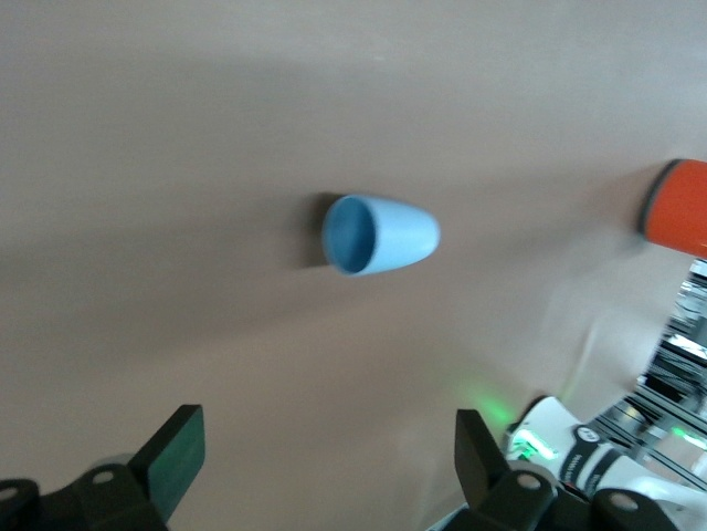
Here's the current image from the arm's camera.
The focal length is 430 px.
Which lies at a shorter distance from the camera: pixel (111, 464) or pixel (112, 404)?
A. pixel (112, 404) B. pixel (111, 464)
B
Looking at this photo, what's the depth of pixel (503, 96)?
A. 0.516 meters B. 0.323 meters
A
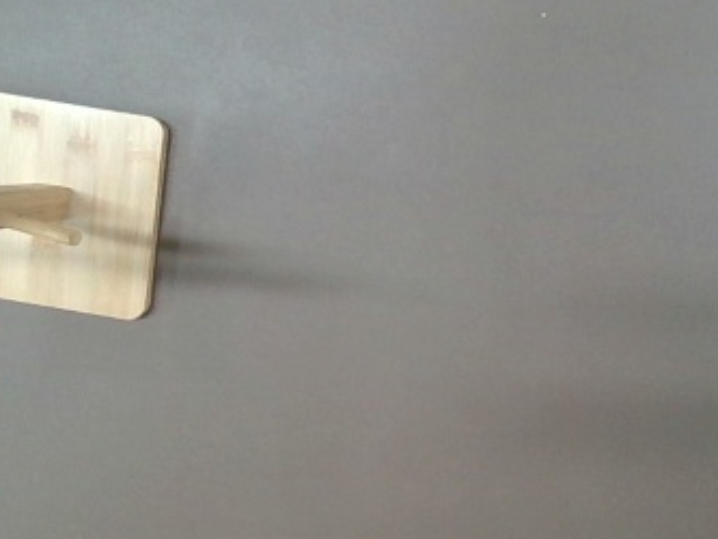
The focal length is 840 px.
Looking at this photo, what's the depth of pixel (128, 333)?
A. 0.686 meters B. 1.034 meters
A
